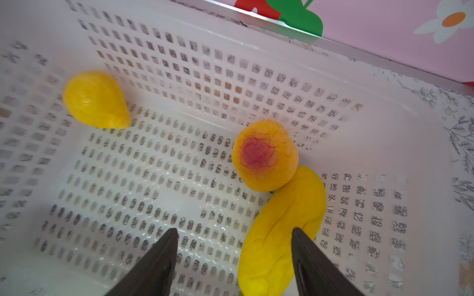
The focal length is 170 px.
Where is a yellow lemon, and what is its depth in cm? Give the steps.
Pixel: (94, 100)
Edge pixels: (97, 71), (97, 127)
Size in the image = 127 - 71 = 56 px
Physical size ≈ 5.3 cm
Depth = focal length × physical size / size in the image = 170 × 5.3 / 56 = 16.1 cm
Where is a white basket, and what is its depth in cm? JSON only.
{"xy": [179, 51], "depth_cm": 14.1}
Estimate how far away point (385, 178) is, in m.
0.130
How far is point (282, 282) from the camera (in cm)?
13.3
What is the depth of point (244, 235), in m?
0.183
